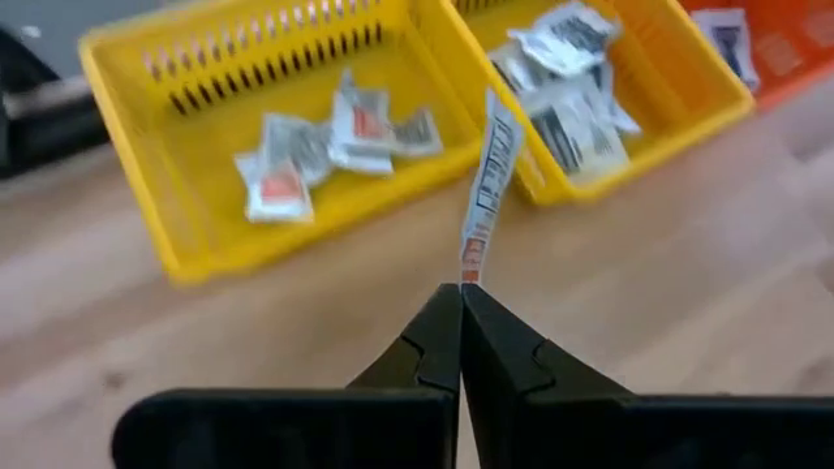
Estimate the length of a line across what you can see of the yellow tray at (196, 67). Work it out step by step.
Actual span ≈ 15.1 cm
Edges: (125, 168), (460, 33)
Apparent span = √((460 - 125)² + (168 - 33)²) = 361 px
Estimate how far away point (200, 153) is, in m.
0.214
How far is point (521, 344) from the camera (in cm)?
7.2
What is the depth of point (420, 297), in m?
0.214
